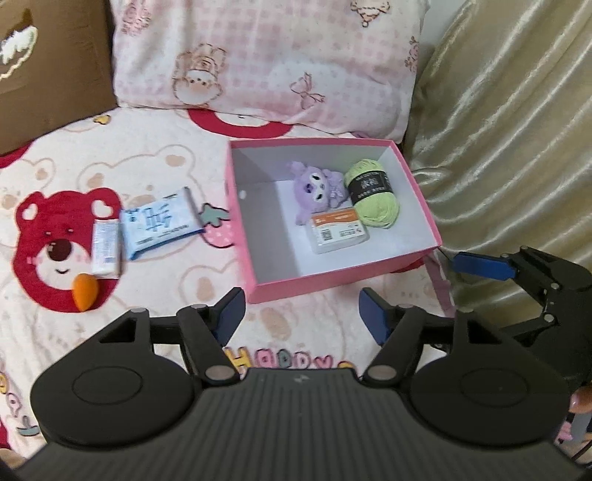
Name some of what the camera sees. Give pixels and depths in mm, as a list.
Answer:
- satin curtain [511, 122]: 509 mm

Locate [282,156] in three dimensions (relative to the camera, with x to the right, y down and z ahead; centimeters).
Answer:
(-2.6, -11.0, 41.6)

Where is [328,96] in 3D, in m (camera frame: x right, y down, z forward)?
(0.056, -0.256, 0.494)

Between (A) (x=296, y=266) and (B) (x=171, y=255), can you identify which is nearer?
(B) (x=171, y=255)

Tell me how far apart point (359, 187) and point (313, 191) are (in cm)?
7.7

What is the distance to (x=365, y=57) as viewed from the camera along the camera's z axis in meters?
0.45

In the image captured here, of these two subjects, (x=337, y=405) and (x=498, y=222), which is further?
(x=498, y=222)

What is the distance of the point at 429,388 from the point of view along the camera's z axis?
0.05m

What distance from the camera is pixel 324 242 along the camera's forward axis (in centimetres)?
41.1

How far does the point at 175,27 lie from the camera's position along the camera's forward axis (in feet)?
1.16

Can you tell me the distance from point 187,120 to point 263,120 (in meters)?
0.15

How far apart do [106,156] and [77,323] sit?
29.2 centimetres

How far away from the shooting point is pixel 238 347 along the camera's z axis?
1.115ft

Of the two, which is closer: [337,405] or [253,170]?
[337,405]

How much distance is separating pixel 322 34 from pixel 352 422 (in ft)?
1.78

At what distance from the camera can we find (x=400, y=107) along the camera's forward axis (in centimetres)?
54.8

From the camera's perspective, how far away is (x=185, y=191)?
0.41 metres

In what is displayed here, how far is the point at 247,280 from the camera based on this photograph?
32.8cm
